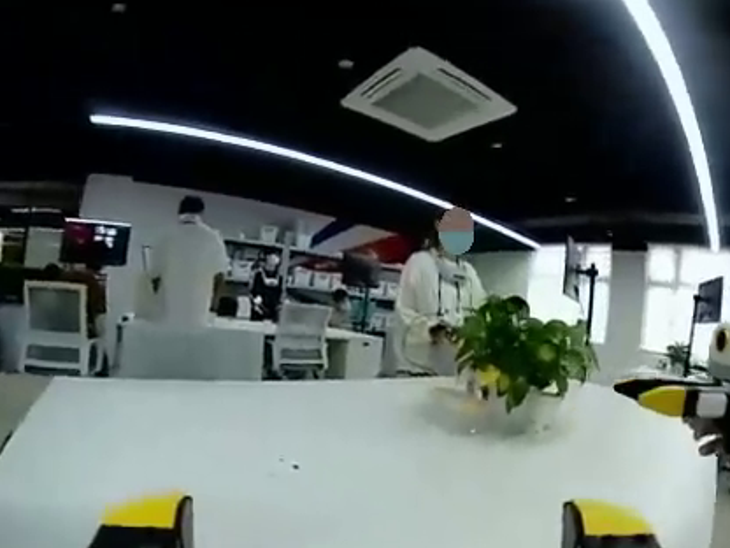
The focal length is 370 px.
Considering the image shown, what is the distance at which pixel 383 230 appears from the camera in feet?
21.84

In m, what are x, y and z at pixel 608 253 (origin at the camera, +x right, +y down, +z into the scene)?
(4.009, -0.481, 5.215)

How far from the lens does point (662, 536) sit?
0.29 metres

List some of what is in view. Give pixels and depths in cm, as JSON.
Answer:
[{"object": "table", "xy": [267, 475], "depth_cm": 49.1}]

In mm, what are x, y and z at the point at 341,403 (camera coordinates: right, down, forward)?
(-68, 354, 979)

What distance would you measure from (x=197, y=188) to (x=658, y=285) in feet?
23.87

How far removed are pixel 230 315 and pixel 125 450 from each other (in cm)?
522.7

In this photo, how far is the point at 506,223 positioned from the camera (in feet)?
18.90

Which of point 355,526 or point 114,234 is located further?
point 114,234

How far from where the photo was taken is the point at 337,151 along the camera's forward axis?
14.339ft

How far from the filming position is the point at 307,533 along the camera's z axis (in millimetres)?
353

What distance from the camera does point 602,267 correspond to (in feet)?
17.11

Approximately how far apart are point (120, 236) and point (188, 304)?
119.2cm

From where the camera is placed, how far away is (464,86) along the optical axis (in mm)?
2339

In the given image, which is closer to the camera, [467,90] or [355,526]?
[355,526]

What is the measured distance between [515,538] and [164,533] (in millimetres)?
454

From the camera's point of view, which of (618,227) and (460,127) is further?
(618,227)

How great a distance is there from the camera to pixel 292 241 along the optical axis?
20.186 feet
